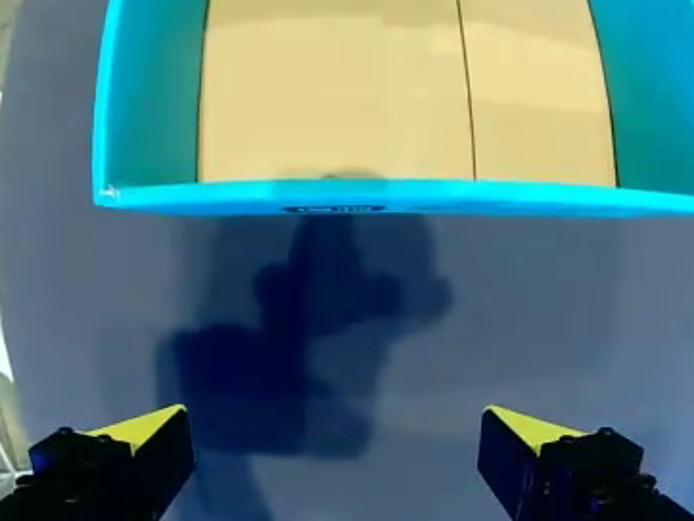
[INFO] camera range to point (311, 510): 32.2 centimetres
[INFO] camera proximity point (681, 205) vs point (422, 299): point (681, 205)
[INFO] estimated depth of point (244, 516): 32.1 centimetres
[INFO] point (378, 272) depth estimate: 30.5 centimetres
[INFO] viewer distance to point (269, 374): 30.9 centimetres
